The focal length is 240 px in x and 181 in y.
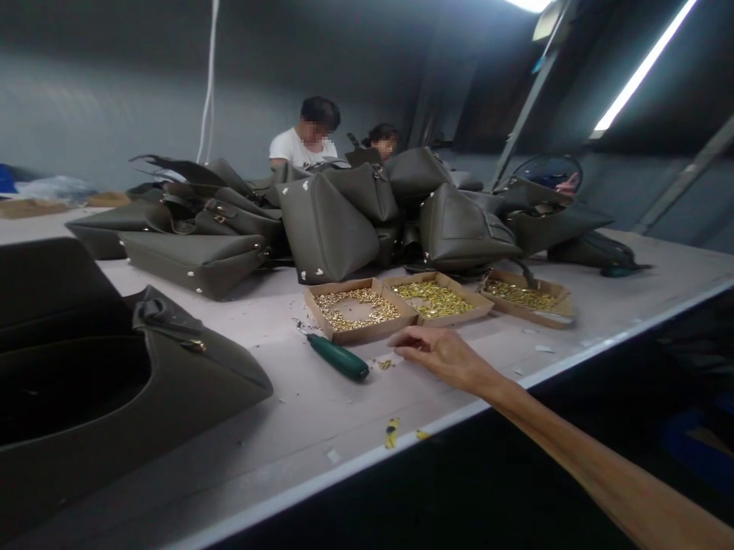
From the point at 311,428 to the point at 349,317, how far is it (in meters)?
0.207

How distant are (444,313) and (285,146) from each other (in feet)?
5.149

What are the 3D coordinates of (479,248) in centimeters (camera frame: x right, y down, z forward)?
(22.7, -7.3, 51.4)

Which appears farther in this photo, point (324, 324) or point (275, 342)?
point (324, 324)

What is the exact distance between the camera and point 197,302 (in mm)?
411

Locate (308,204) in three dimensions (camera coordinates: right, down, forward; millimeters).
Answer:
(-114, -183, 464)

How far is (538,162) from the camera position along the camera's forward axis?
159.4 centimetres

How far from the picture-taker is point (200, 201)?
0.535 meters

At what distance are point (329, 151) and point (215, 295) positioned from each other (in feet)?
5.163

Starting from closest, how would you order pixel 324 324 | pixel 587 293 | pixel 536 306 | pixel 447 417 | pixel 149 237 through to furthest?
pixel 447 417
pixel 324 324
pixel 149 237
pixel 536 306
pixel 587 293

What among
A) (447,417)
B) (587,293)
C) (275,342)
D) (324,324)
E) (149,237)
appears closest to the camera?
(447,417)

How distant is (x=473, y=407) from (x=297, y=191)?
52.7cm

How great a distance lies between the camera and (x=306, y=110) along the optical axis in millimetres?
1282

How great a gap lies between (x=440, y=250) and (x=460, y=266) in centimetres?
6.3

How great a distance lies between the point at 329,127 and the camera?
136.1cm

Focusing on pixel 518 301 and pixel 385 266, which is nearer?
pixel 518 301

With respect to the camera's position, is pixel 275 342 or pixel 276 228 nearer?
pixel 275 342

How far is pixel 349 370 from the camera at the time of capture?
301 millimetres

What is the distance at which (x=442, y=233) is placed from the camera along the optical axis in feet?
1.782

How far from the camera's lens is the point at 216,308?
15.88 inches

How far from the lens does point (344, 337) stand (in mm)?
349

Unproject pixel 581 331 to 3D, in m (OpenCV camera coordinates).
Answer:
(0.382, 0.135, 0.463)

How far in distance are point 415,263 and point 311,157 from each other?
4.467 feet
